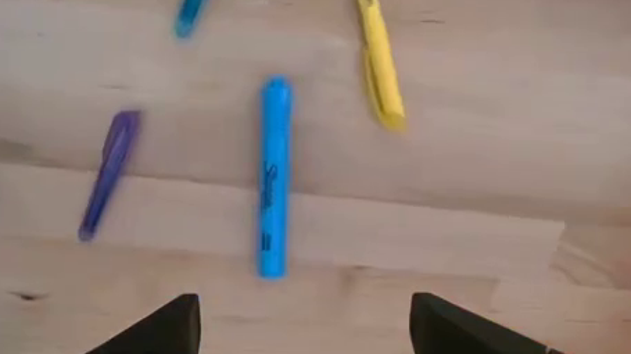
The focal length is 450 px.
[request] Which way would a fan aimed from the blue marker near (x=275, y=177) at the purple marker near (x=108, y=175) push the air, left or right as seen by the camera?
[reply] Left
[request] If you number the objects in this photo along a horizontal line so that the purple marker near (x=108, y=175) gets a larger number than the blue marker near (x=275, y=177), do you start counting from the right or left?
[reply] Right
